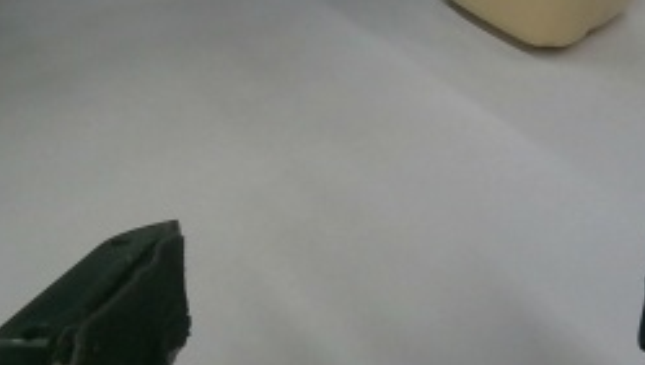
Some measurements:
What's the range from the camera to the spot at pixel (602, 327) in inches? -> 6.9 inches
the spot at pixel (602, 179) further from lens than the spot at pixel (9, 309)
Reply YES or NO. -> YES
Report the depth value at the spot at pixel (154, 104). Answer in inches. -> 10.0 inches
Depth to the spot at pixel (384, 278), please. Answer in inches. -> 7.5 inches
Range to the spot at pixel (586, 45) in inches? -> 11.0 inches
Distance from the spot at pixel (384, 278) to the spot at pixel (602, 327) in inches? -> 2.9 inches
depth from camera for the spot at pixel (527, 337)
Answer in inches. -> 6.9 inches
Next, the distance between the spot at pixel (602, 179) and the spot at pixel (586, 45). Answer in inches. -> 3.6 inches
